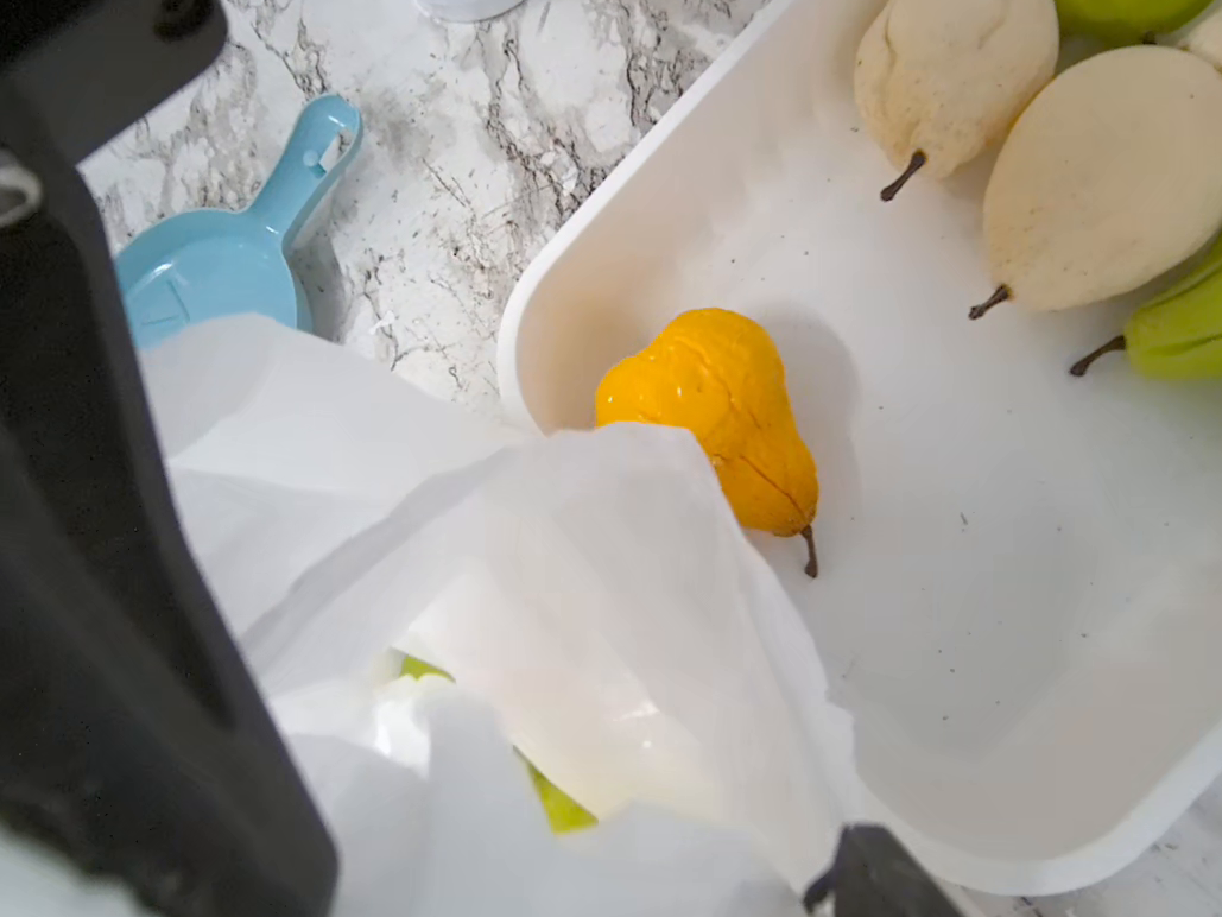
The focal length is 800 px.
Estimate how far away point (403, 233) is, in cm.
40.4
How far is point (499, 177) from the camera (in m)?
0.399
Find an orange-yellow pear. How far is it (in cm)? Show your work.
Pixel: (717, 410)
Endpoints: (642, 350), (817, 471)
Span in the image = sqrt((817 - 642)**2 + (471 - 350)**2) = 213 px
Real span ~ 7.6 cm
Depth = focal length * real span / span in the image = 800 * 7.6 / 213 = 28.5 cm
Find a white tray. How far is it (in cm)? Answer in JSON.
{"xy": [1086, 707], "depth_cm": 27.6}
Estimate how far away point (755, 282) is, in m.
0.346
